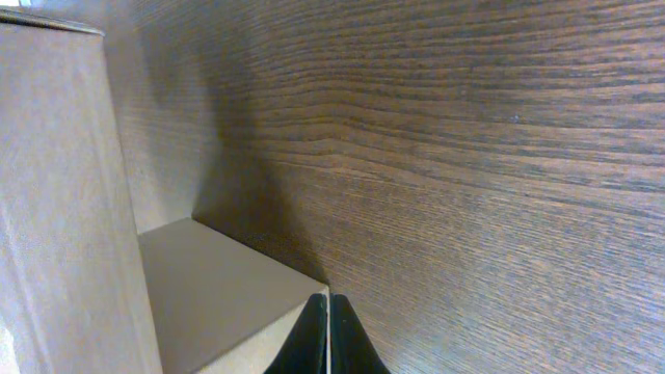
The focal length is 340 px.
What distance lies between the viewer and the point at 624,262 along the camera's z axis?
10.0 cm

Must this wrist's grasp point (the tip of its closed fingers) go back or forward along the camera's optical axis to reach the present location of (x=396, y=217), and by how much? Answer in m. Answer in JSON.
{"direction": "forward", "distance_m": 0.060}

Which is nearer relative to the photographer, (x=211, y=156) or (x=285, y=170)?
(x=285, y=170)

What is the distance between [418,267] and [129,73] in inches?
13.43

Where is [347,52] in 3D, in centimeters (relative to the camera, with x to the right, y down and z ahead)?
(0.8, -5.9, 14.9)

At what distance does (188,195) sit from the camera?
0.32m

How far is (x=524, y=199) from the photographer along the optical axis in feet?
0.38

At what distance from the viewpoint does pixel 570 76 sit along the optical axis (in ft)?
0.32

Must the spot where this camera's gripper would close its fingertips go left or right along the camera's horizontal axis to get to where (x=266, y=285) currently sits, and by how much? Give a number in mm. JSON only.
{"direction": "left", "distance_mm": 38}

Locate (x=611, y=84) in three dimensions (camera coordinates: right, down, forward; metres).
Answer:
(0.077, -0.028, 0.091)

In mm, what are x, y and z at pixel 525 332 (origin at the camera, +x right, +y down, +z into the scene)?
(74, 56, 127)

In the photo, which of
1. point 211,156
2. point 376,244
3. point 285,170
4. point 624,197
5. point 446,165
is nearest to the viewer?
point 624,197

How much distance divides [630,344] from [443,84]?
10.3cm

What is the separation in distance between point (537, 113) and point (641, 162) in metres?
0.03

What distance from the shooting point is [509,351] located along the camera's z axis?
0.13 metres

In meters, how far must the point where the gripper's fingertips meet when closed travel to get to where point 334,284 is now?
0.11

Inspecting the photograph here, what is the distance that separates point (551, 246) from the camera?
0.11 metres

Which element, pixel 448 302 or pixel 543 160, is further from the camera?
pixel 448 302

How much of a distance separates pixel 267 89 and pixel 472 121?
11.8cm

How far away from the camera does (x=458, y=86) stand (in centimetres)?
11.9

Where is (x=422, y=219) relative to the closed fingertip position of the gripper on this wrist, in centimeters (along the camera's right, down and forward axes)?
(4.0, -2.0, 5.0)

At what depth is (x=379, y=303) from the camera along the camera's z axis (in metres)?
0.18

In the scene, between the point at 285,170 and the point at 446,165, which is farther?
the point at 285,170

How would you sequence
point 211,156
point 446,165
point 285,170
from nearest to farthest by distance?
point 446,165
point 285,170
point 211,156

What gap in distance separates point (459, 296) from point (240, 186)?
16.3 cm

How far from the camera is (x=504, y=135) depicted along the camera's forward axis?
0.11 meters

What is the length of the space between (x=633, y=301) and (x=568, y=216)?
30 millimetres
